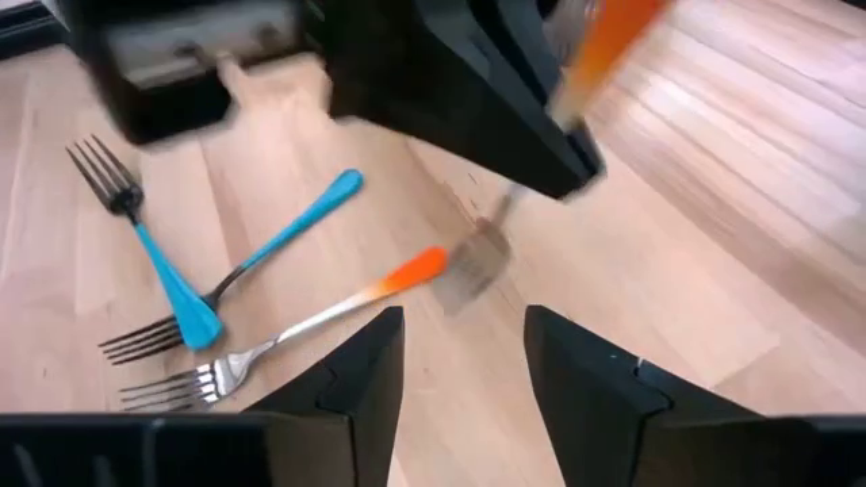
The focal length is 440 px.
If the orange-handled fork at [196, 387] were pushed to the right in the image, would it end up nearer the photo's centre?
yes
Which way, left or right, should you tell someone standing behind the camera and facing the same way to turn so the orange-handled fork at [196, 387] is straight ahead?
left
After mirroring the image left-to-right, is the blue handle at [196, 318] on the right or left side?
right
